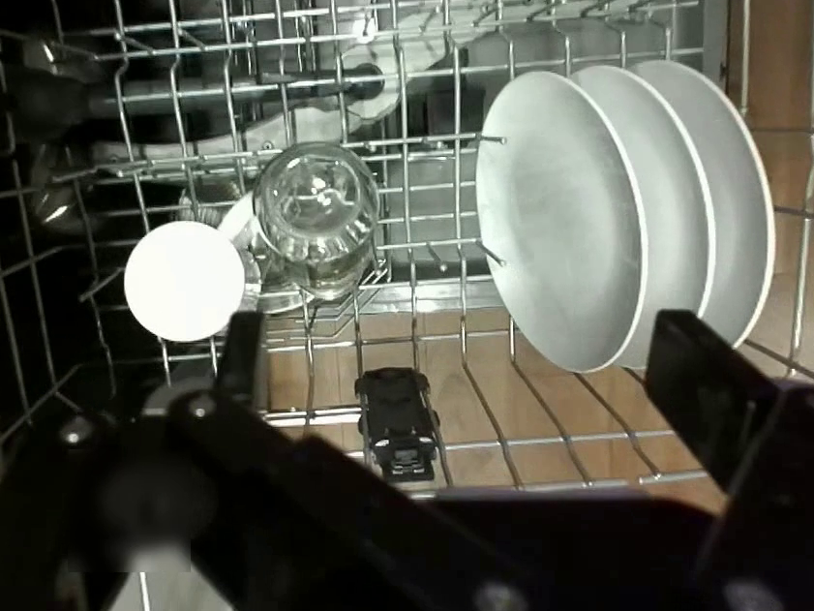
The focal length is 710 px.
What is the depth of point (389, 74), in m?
0.557
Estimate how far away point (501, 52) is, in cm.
57.5
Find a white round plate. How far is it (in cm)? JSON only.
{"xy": [559, 208], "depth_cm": 47.1}
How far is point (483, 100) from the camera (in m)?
0.573
